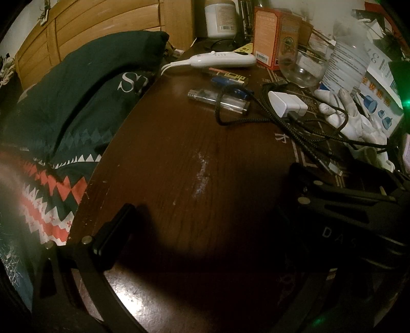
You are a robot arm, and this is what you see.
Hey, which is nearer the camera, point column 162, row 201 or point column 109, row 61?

point column 162, row 201

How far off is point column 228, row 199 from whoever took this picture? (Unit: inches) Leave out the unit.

4.7

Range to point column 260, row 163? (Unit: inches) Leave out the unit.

5.4

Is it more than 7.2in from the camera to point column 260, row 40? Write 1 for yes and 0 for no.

1

